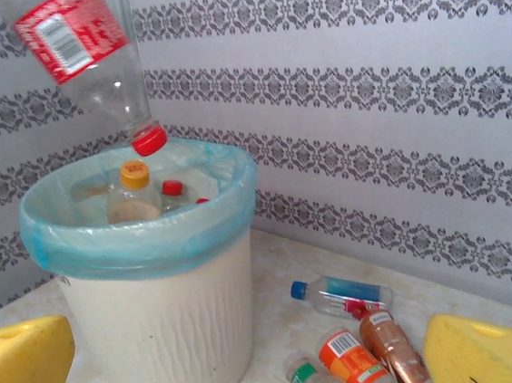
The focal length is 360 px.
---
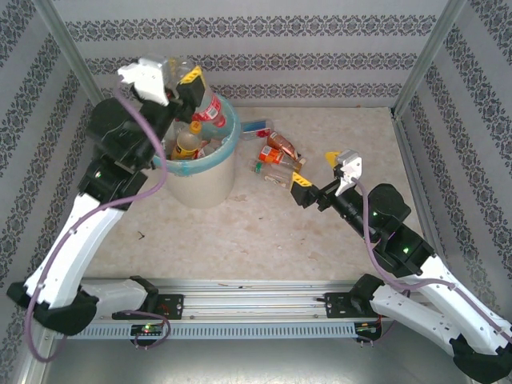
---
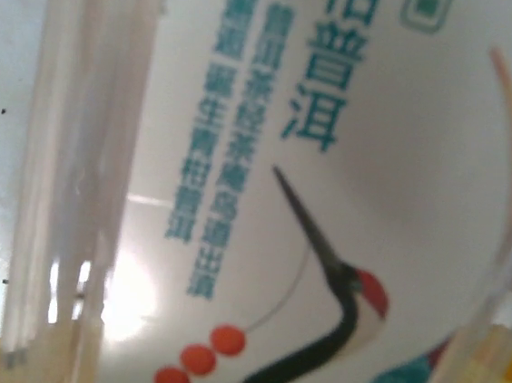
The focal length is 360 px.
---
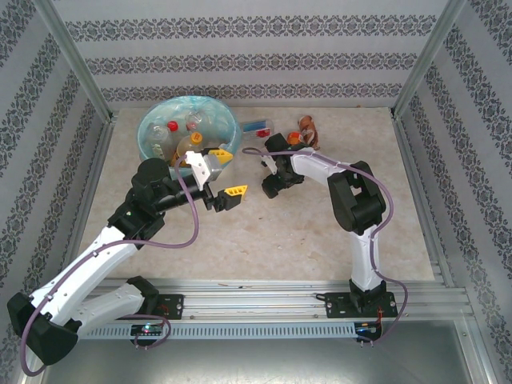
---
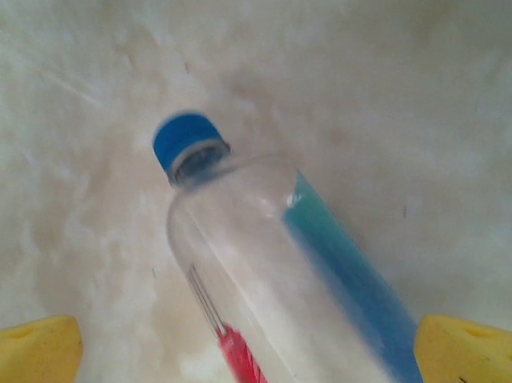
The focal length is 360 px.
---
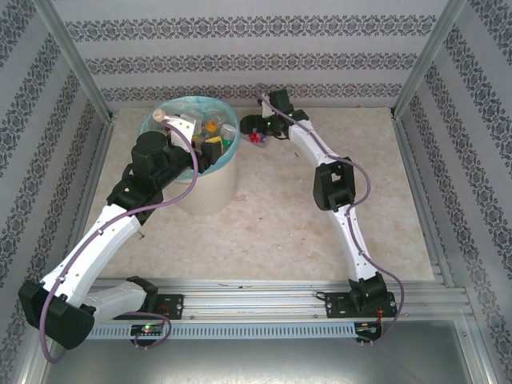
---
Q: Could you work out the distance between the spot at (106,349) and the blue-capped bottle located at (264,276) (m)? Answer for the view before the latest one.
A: ~0.107 m
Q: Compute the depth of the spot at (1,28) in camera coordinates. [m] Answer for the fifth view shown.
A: ~0.354 m
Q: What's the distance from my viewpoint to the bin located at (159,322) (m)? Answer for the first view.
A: ~0.365 m
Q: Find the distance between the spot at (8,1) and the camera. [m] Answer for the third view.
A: ~0.073 m
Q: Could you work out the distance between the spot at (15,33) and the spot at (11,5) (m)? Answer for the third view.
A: ~0.006 m
